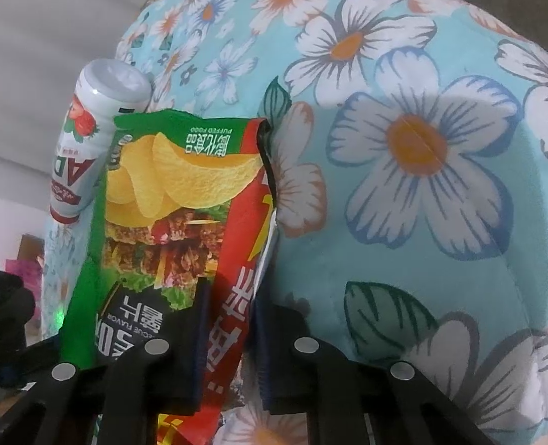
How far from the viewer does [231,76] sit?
177 millimetres

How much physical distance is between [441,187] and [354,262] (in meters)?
0.039

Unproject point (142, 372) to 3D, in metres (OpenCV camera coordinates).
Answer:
(-0.031, 0.037, 0.063)

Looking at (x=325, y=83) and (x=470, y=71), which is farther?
(x=325, y=83)

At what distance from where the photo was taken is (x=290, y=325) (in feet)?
0.302

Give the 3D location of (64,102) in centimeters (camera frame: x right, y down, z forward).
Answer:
(-78.5, -46.6, 91.9)

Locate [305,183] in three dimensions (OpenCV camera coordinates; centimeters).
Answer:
(1.3, -1.5, 12.3)

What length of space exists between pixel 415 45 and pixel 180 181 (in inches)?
4.71

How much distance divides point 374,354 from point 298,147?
0.087m

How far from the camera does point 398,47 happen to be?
108 millimetres

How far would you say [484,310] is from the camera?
0.074 metres

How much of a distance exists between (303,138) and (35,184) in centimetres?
144.9

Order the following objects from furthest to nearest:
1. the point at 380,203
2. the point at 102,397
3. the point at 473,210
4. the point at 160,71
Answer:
the point at 160,71
the point at 380,203
the point at 473,210
the point at 102,397

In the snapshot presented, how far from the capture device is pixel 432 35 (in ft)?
0.323

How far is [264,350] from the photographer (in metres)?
0.080

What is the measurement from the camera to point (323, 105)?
0.413 feet

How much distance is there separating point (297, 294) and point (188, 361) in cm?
5.4

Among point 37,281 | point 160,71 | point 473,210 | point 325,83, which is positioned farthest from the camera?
point 37,281

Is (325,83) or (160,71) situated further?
(160,71)

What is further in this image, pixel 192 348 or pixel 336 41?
pixel 336 41

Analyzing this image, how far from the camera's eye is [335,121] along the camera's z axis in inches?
4.75

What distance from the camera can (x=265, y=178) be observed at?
0.403 ft

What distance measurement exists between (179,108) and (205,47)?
57mm
